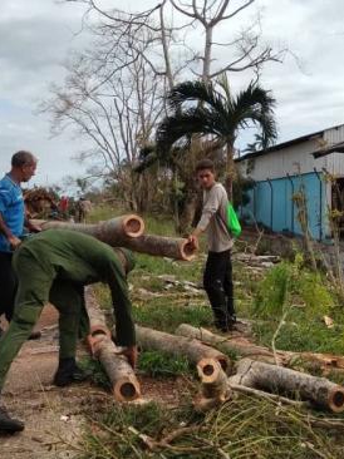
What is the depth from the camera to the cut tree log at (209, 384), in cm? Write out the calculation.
Opposite edges: (210, 357), (206, 411)
Physical span across the view ≈ 30.4 cm
Apparent span = √((210 - 206)² + (411 - 357)²) = 54 px
Focal length ≈ 680 px
Distance from the camera = focal length × physical span / apparent span = 680 × 30.4 / 54 = 382.8 cm
